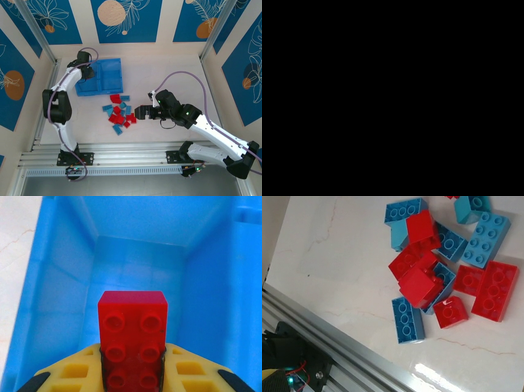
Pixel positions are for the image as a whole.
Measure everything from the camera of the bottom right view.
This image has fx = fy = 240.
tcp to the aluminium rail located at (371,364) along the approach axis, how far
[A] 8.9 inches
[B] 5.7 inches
A
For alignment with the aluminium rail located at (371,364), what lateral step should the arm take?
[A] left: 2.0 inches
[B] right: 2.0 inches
A
